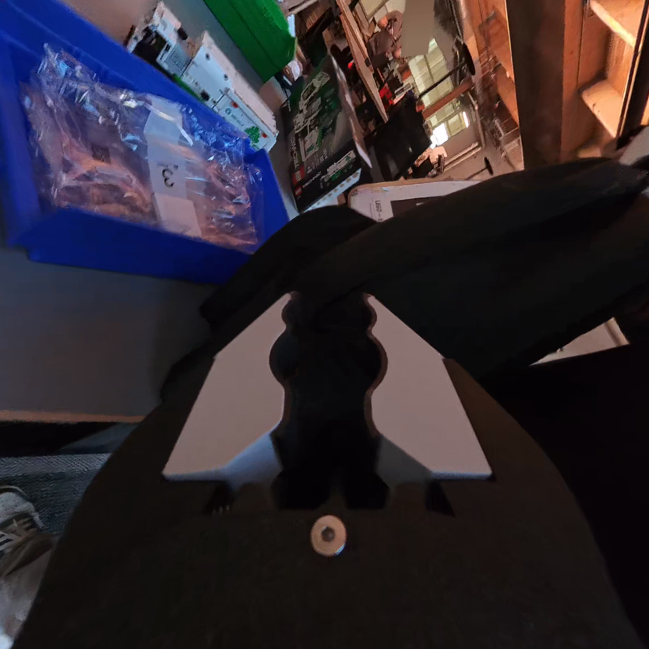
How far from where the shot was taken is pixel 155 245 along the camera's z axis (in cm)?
28.9

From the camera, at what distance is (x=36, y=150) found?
251 millimetres

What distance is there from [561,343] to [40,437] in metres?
0.986

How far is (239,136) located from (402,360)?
0.461m

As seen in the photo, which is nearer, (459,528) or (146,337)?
(459,528)

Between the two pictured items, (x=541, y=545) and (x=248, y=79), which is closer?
(x=541, y=545)

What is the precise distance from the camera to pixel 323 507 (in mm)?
235

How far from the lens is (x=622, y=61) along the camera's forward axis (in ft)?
12.632

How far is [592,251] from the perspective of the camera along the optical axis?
0.665ft

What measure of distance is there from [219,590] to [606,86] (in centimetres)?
683.8

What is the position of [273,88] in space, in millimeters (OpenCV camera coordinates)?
(-151, -695, 899)

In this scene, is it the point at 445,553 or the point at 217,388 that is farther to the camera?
the point at 217,388

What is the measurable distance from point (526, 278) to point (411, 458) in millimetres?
196

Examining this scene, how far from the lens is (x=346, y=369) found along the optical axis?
8.72 inches

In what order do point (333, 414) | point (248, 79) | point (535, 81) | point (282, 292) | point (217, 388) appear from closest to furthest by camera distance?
point (217, 388) → point (333, 414) → point (282, 292) → point (248, 79) → point (535, 81)

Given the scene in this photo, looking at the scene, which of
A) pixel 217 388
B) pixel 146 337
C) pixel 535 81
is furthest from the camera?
pixel 535 81

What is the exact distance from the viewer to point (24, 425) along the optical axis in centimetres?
63.3

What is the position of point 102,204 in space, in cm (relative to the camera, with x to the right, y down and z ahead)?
(-21.6, -11.5, 29.7)

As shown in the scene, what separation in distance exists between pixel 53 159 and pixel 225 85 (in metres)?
0.325

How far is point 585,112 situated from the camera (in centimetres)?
477.4

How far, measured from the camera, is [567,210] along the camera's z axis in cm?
20.3

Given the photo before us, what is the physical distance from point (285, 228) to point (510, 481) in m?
0.257

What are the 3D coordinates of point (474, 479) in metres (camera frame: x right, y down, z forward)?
(0.032, 0.033, 0.061)
